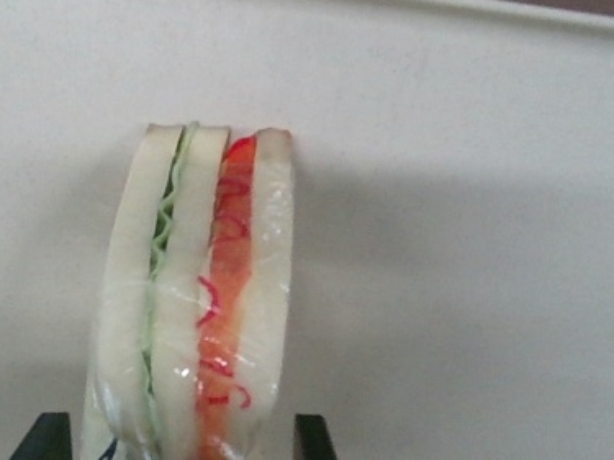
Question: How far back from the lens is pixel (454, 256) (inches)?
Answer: 8.7

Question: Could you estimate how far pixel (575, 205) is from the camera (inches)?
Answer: 8.8

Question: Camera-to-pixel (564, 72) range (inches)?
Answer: 8.3

